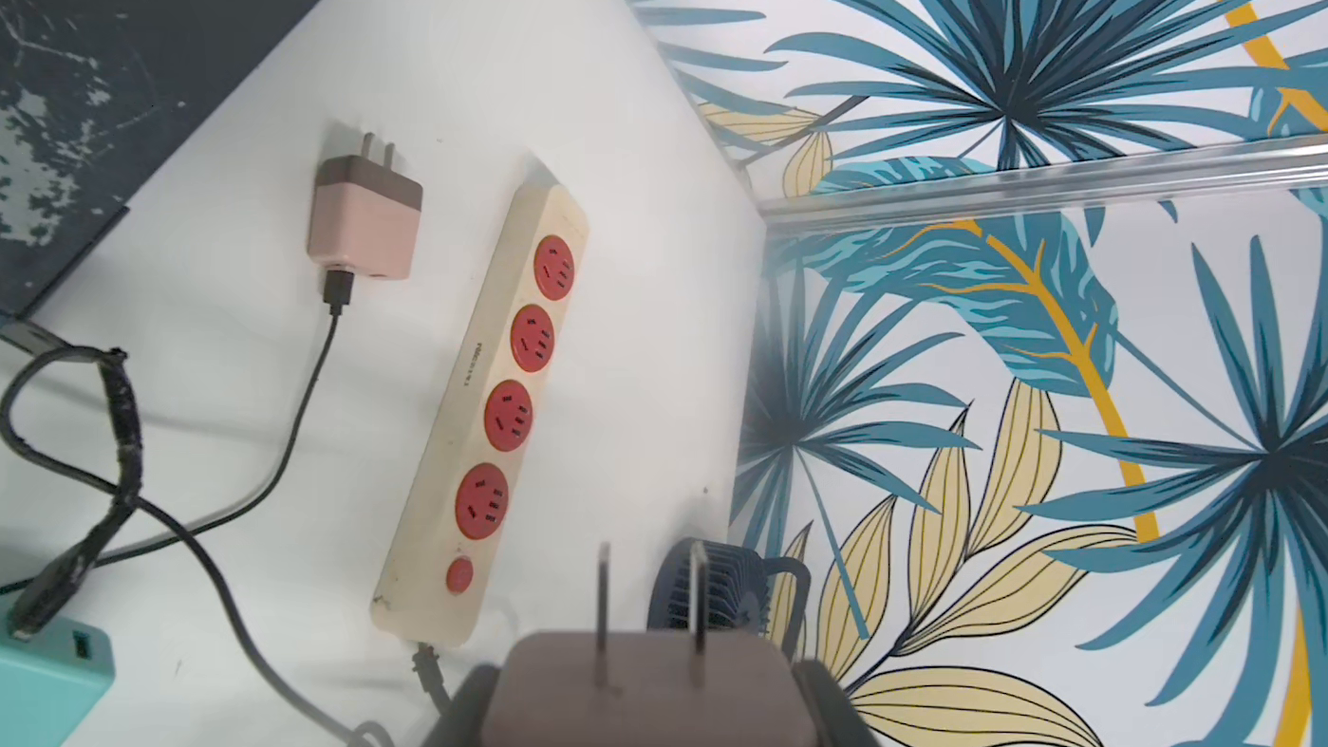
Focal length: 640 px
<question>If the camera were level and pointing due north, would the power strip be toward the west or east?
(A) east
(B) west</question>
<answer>B</answer>
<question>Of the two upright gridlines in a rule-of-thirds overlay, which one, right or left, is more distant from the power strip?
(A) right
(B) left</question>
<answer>A</answer>
